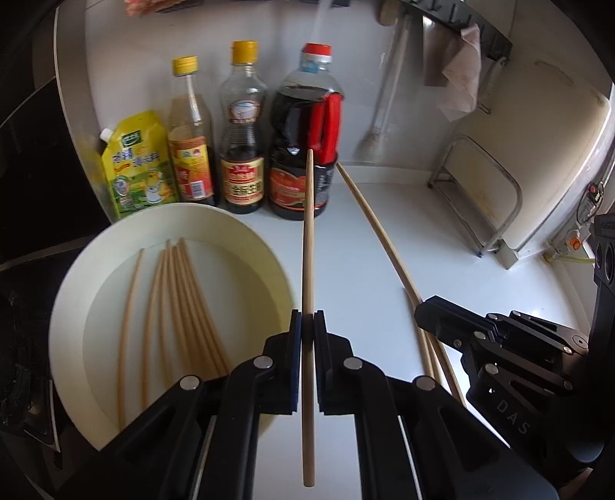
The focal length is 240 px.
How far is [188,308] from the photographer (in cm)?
23.1

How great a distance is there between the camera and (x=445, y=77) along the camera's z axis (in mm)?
245

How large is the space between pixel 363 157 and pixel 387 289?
0.259 meters

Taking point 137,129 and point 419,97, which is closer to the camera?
point 137,129

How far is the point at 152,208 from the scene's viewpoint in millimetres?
241

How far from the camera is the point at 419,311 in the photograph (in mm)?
137

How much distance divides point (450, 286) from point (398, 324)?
0.423 feet

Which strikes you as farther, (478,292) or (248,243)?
(478,292)

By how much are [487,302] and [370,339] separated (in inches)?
9.64

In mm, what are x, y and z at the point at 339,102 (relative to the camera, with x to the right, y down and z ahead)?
(38, -181, 231)

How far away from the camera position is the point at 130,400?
159mm

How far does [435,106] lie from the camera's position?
0.337 metres

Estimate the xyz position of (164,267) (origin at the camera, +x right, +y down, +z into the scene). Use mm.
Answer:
(-179, 12, 257)

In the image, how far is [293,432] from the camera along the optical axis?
7.64 inches

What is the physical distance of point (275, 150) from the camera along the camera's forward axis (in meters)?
0.293

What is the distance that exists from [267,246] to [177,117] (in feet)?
0.685

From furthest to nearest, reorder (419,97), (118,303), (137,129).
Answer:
(419,97) → (137,129) → (118,303)

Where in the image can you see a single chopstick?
(308,250)
